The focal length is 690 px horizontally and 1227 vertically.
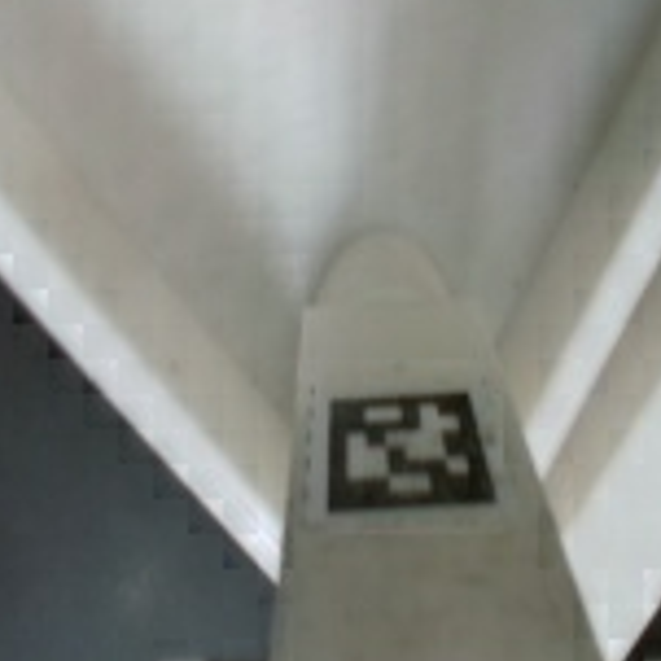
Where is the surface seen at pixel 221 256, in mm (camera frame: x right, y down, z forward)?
(-23, -9, 145)

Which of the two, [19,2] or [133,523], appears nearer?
[19,2]

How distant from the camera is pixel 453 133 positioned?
14.1 cm

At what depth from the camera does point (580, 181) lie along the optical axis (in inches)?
5.61

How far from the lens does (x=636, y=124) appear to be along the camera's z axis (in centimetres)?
13.2

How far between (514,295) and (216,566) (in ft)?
0.248

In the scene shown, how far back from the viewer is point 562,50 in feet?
0.452

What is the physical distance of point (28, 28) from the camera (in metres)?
0.138

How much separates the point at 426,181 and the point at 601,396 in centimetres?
4.2

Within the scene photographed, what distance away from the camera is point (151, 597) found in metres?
0.162

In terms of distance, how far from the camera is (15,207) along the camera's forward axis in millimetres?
119

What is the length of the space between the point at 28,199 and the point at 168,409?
32 millimetres

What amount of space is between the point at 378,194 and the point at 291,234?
0.019 metres

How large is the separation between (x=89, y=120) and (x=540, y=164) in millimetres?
91

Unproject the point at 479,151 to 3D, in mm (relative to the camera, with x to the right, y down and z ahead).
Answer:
(31, -21, 141)

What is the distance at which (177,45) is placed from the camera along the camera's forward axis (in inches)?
5.43

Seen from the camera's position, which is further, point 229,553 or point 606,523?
point 229,553

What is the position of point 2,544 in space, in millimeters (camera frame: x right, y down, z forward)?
(-73, 27, 160)

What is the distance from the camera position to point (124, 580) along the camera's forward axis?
16.1 cm

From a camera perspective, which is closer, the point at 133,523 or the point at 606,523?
the point at 606,523

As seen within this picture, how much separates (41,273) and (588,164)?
0.105 m
